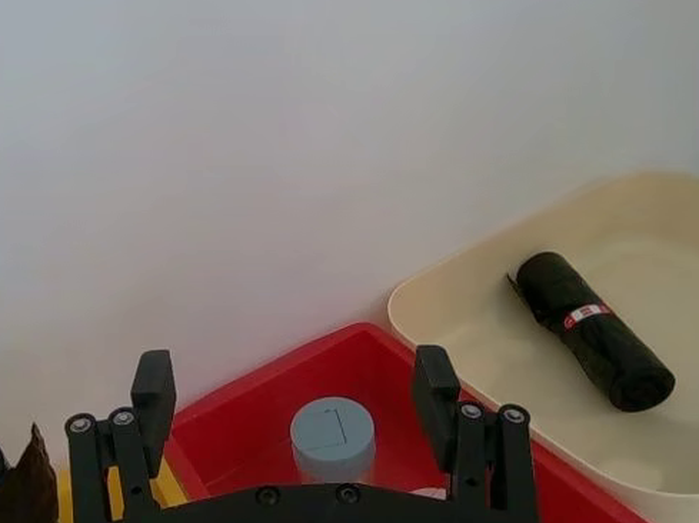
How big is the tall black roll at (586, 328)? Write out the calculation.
Actual size ≈ 15.9 cm
Edge pixels: (525, 263), (656, 403)
Size in pixels = √((656 - 525)² + (403 - 263)²) = 192 px
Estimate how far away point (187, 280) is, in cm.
36.1
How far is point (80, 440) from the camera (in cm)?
14.1
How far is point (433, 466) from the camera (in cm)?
39.8
